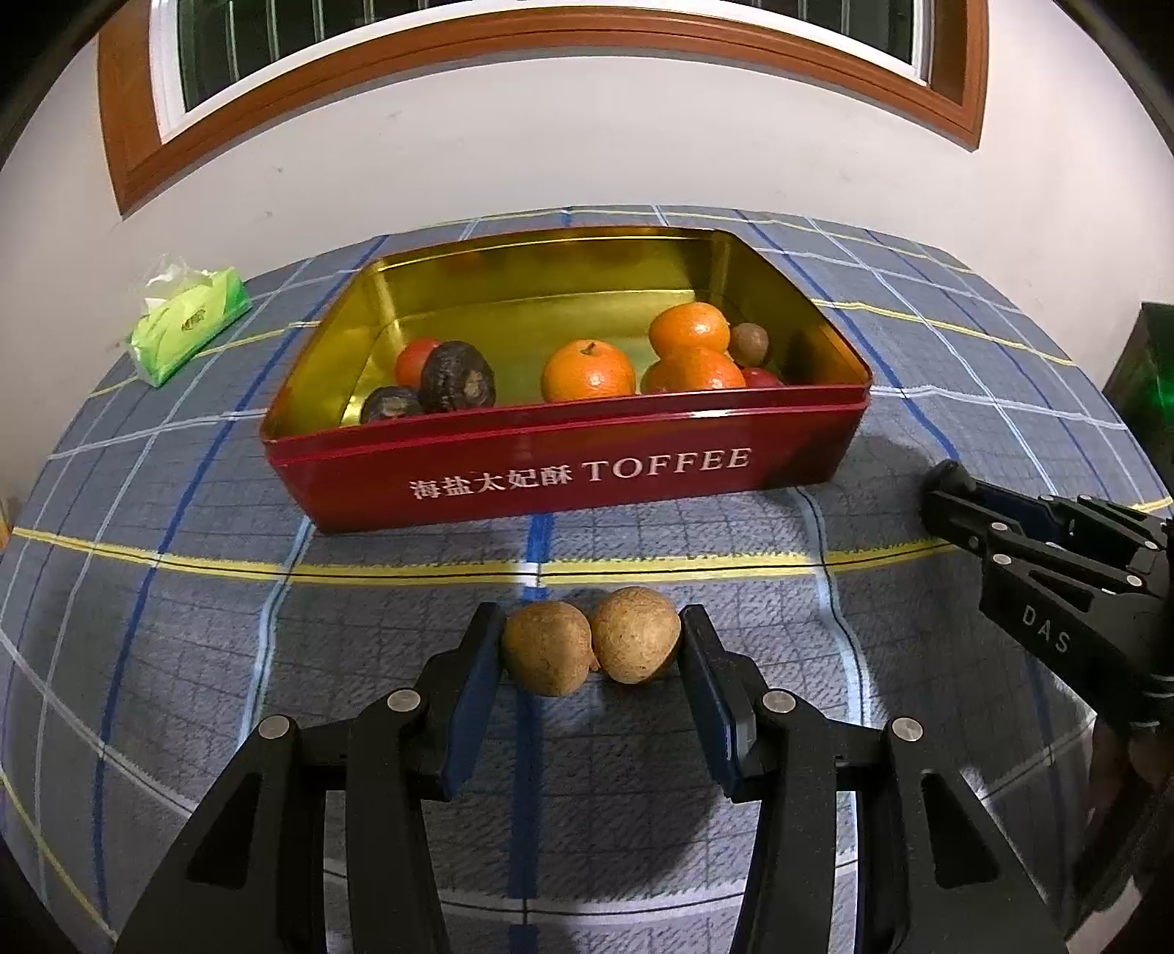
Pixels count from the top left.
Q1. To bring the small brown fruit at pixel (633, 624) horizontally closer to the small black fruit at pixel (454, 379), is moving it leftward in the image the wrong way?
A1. no

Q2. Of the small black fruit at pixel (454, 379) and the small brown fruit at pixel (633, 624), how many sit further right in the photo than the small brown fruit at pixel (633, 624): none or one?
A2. none

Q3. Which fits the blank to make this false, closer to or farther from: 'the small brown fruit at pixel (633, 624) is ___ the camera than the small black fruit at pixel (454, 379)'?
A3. farther from

